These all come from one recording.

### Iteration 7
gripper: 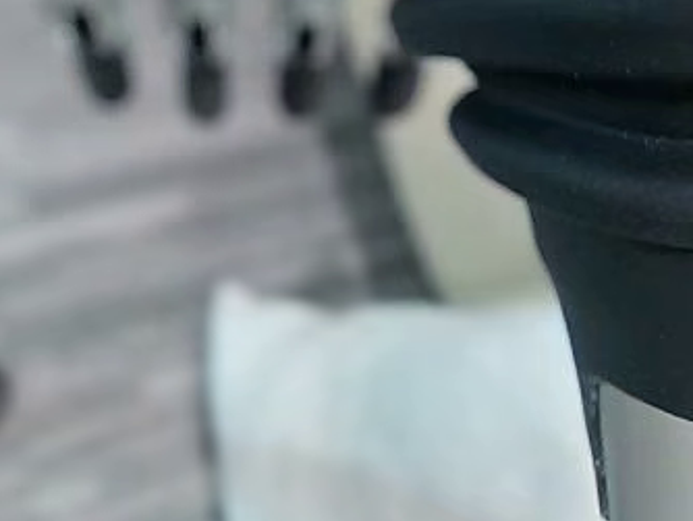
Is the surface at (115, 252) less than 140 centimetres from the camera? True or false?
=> True.
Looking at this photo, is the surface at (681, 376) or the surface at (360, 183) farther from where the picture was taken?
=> The surface at (360, 183).
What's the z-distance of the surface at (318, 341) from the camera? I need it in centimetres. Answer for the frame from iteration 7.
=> 50.6 centimetres.

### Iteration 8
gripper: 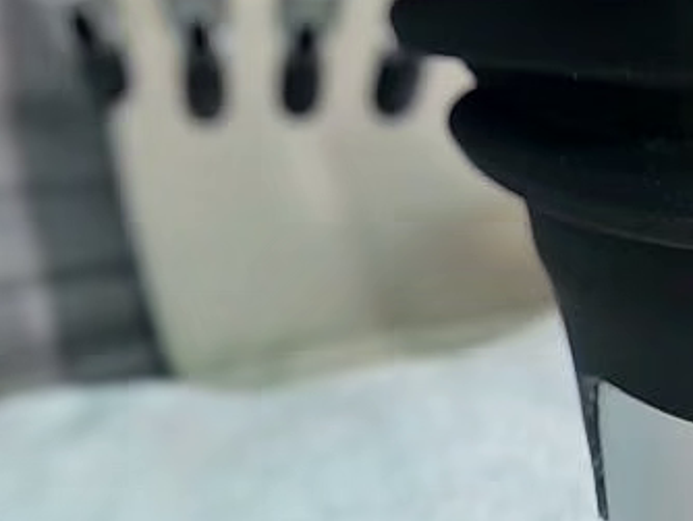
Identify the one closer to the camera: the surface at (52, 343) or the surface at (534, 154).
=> The surface at (534, 154).
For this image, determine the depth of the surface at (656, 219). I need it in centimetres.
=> 6.4 centimetres.
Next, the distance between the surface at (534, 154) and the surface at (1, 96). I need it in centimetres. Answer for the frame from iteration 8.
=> 44.9 centimetres.
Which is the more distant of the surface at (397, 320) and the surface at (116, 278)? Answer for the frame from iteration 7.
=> The surface at (116, 278).
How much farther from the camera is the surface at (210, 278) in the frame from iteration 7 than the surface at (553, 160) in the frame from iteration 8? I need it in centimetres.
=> 56.5 centimetres.
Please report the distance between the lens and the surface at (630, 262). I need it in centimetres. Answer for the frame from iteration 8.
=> 7.6 centimetres.
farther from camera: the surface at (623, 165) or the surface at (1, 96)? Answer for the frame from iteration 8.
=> The surface at (1, 96).
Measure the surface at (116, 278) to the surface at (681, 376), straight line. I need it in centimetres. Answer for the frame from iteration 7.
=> 58.4 centimetres.
